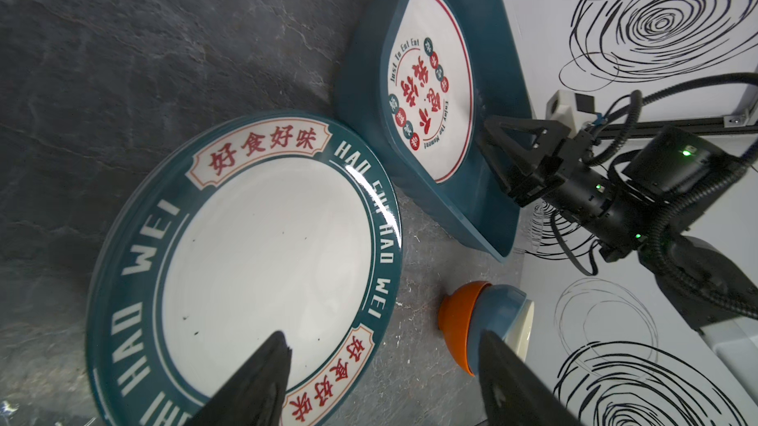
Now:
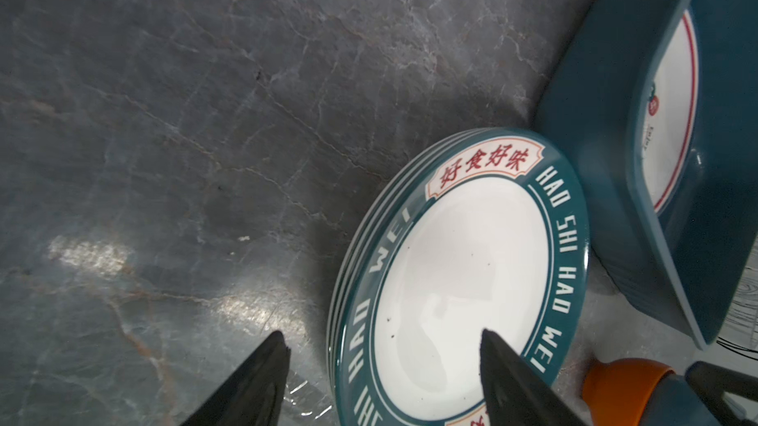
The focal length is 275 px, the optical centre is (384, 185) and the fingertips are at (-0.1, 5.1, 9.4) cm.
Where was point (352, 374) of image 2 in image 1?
[129, 385]
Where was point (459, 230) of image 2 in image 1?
[261, 213]
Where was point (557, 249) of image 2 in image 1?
[374, 211]
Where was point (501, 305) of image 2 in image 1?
[329, 269]
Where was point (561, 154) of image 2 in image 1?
[348, 129]
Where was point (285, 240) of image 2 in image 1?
[9, 268]
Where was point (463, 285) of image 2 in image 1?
[281, 262]
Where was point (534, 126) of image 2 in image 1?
[333, 108]
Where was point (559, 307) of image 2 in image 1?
[385, 259]
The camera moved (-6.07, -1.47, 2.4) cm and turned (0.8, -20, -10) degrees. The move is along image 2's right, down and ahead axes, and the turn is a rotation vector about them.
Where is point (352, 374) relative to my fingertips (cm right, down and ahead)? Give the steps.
Same point in image 1: (129, 385)
Lens distortion: small
Corrected for the turn = (129, 385) rotated by (-0.8, 20, 10) degrees = (244, 316)
Disparity in x = 244 - 352 = -108 px
Pixels from centre = 244 - 384 = -140 px
Depth = (focal length × move right - pixels from centre × move ahead) / disparity = (275 × (-6.07) - (-140) × 2.4) / (-108) = (-1669.25 - (-336)) / (-108) = -1333.25 / (-108) = 12.3 cm
Right of the camera ≈ -1.4 cm
Down from the camera ≈ 7.9 cm
From the fingertips = (right, down, depth) - fingertips = (-1.4, 7.9, 12.3) - (-0.1, 5.1, 9.4) = (-1.3, 2.8, 2.9) cm
Between the fingers? no
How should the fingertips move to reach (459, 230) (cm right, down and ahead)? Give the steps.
Same point in image 1: (261, 213)
Lens distortion: small
Corrected for the turn = (261, 213) rotated by (-0.8, 20, 10) degrees = (361, 202)
Disparity in x = 361 - 459 = -98 px
Pixels from centre = 361 - 384 = -23 px
Depth = (focal length × move right - pixels from centre × move ahead) / disparity = (275 × (-6.07) - (-23) × 2.4) / (-98) = (-1669.25 - (-55.2)) / (-98) = -1614.05 / (-98) = 16.5 cm
Right of the camera ≈ 4.5 cm
Down from the camera ≈ 2.5 cm
From the fingertips = (right, down, depth) - fingertips = (4.5, 2.5, 16.5) - (-0.1, 5.1, 9.4) = (4.6, -2.6, 7.1) cm
Between the fingers? no
